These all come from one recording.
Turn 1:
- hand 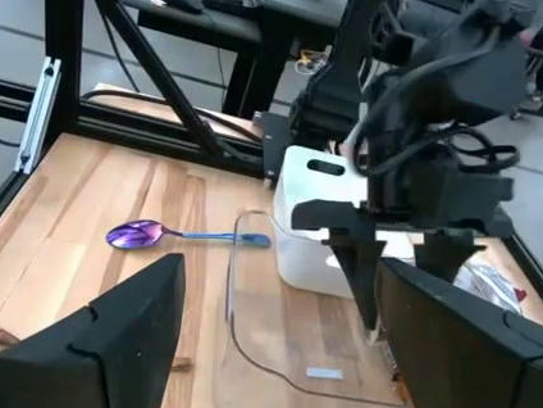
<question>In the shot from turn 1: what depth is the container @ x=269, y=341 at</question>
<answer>42.4 cm</answer>
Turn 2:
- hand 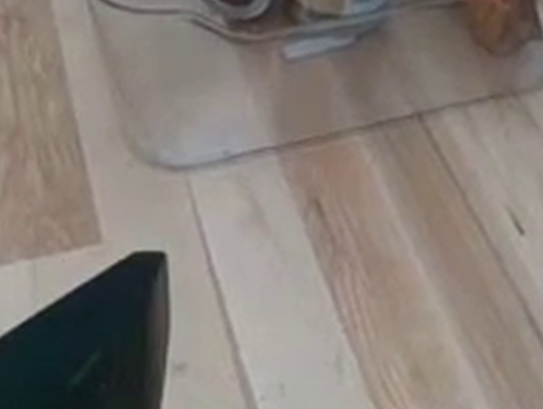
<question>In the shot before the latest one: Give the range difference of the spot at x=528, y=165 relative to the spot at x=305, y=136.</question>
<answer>304.8 cm</answer>
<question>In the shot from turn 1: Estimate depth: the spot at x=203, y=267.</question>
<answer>47.2 cm</answer>
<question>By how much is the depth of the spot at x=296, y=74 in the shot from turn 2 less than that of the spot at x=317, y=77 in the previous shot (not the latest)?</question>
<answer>14.8 cm</answer>
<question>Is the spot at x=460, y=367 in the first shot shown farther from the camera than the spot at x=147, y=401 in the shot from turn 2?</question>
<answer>No</answer>
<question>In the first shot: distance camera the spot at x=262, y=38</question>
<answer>110.4 cm</answer>
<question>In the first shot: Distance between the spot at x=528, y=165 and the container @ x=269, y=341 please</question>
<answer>394.7 cm</answer>
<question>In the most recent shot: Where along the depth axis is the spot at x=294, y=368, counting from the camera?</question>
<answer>37.1 cm</answer>
